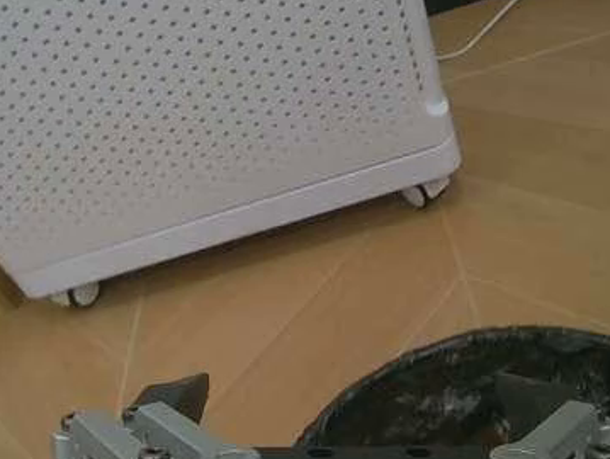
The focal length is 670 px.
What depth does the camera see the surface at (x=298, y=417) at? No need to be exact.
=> 65 centimeters
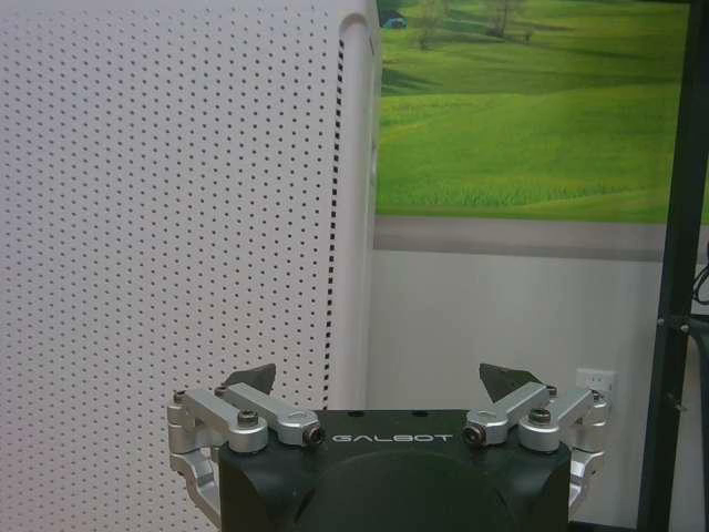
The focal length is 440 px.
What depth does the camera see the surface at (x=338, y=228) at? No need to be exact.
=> 55 centimeters
